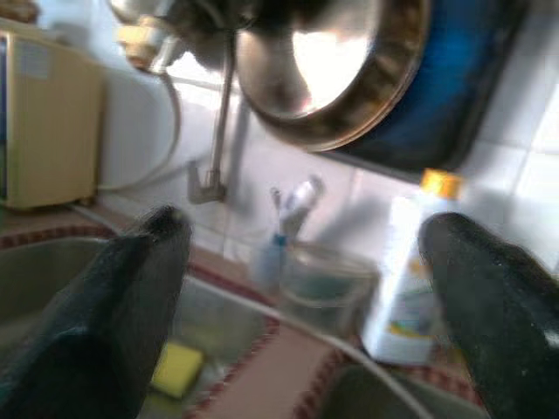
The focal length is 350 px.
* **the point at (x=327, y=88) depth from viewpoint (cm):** 41.0
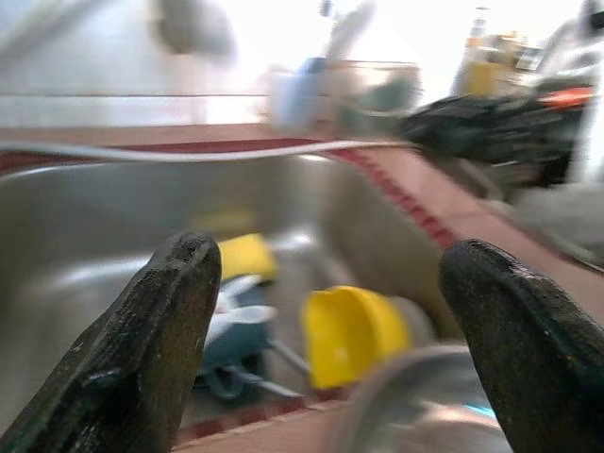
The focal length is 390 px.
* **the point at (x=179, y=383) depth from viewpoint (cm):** 7.6
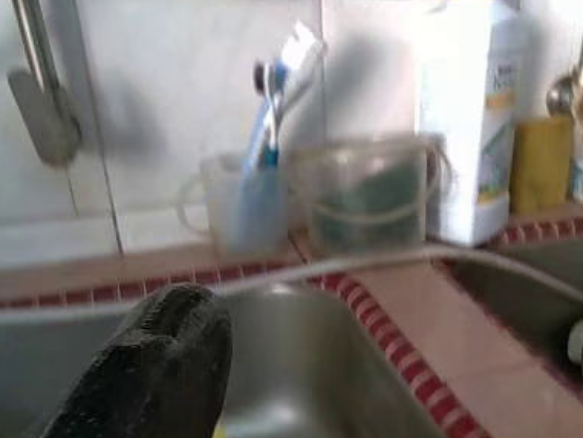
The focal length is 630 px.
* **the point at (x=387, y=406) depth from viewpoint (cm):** 39.9
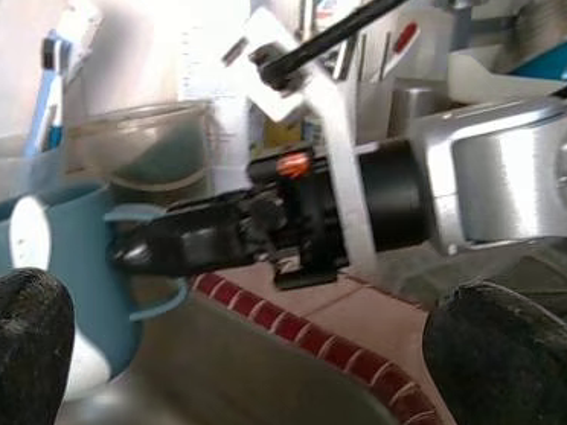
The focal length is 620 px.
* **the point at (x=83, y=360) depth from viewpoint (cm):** 28.7
